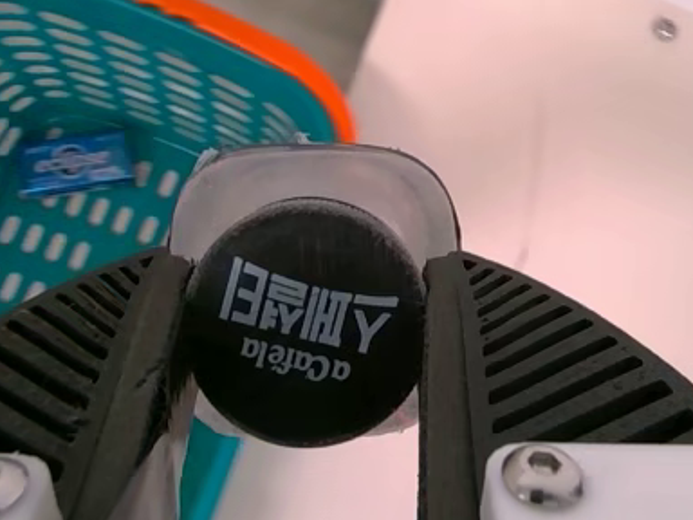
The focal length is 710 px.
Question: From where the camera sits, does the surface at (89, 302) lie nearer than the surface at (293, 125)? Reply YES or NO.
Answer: YES

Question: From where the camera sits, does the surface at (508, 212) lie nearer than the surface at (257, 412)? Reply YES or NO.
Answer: NO

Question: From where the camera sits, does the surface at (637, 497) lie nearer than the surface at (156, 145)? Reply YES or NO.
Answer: YES

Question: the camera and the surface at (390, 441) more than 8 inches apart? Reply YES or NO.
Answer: YES

